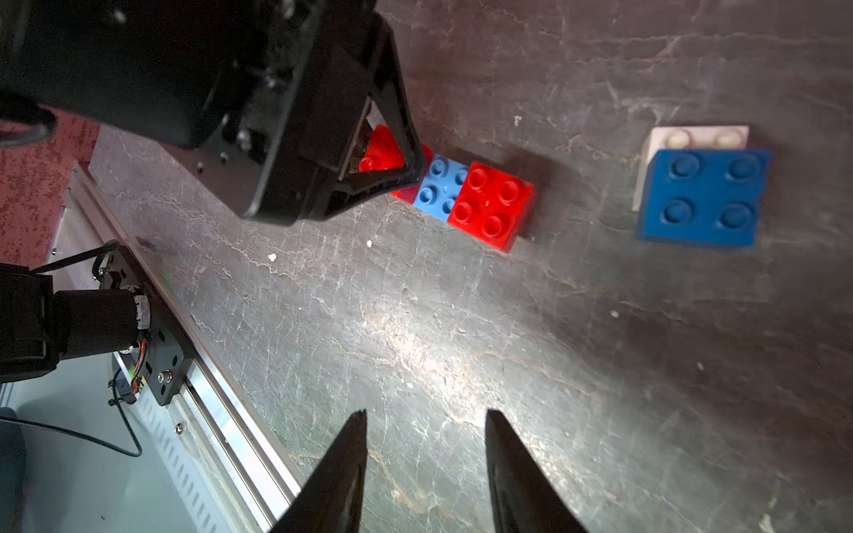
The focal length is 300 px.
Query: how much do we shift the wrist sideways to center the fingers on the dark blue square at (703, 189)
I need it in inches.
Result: Right by 4.1 in
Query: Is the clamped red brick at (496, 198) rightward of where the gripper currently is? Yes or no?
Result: Yes
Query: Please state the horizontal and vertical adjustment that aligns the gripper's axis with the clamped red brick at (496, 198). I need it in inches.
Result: Right by 1.4 in; up by 1.9 in
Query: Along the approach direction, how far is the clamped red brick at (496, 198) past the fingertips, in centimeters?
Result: 7.9 cm
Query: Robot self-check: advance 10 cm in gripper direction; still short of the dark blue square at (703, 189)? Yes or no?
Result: No
